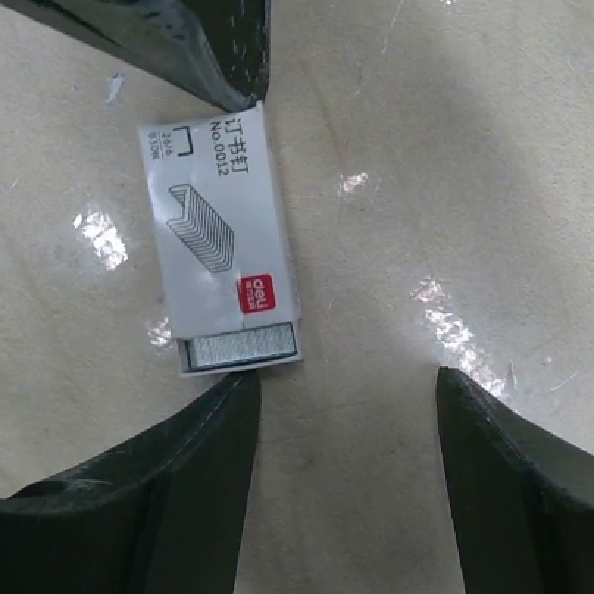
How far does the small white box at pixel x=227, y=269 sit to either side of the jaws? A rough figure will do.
Best guess: 3 centimetres left.
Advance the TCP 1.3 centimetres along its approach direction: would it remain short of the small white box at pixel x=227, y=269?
Yes.
